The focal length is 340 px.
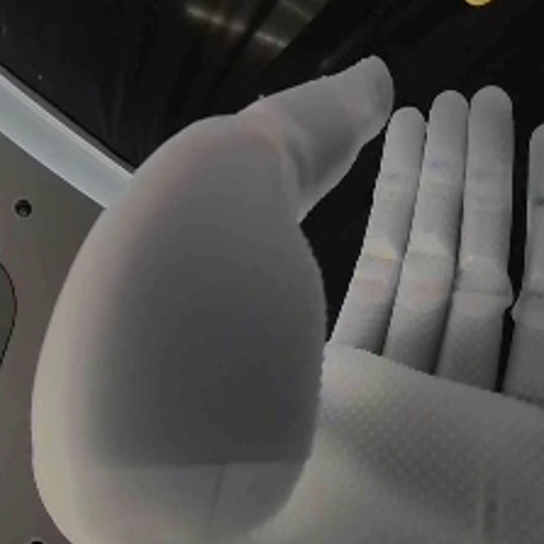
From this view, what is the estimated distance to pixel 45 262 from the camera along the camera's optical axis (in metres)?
1.238

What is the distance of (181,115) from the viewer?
1453mm

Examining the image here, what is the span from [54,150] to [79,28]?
512mm

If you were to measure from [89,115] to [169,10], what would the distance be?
68.1cm

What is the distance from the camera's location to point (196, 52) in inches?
47.12

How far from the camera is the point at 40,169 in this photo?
1300mm

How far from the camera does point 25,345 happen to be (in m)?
1.086

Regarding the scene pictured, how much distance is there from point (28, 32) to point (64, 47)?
0.193 metres

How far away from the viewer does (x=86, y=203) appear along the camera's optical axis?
146.7cm

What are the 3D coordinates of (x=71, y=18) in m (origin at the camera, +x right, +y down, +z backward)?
(-0.844, -0.771, -1.043)

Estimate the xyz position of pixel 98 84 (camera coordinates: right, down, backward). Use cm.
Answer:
(-81.2, -64.6, -129.9)

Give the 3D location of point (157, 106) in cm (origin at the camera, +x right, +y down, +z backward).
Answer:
(-54.7, -59.5, -140.9)

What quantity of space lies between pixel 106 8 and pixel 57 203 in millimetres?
724

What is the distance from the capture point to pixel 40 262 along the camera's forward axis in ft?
4.004

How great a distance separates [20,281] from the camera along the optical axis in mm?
1134

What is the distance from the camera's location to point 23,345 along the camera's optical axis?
3.541 feet

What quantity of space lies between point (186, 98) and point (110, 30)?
416 mm
